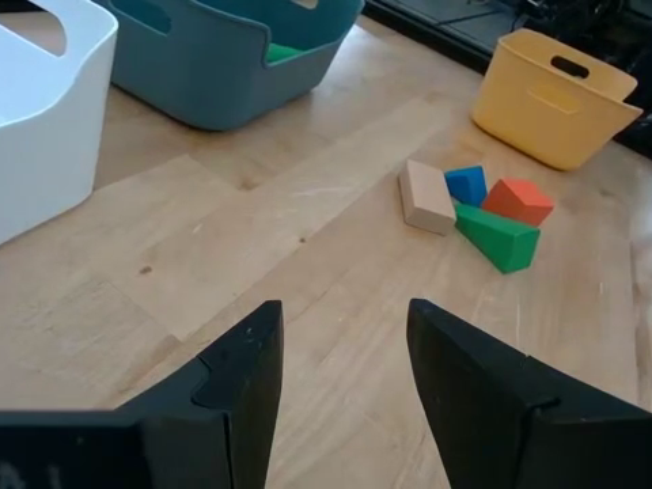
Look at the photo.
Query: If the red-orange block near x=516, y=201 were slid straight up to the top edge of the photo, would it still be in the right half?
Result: Yes.
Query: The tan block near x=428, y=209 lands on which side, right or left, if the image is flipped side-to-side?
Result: Left.
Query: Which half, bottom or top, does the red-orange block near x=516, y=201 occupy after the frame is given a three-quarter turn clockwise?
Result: Top.
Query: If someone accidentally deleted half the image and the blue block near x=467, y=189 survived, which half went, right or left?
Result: Left.
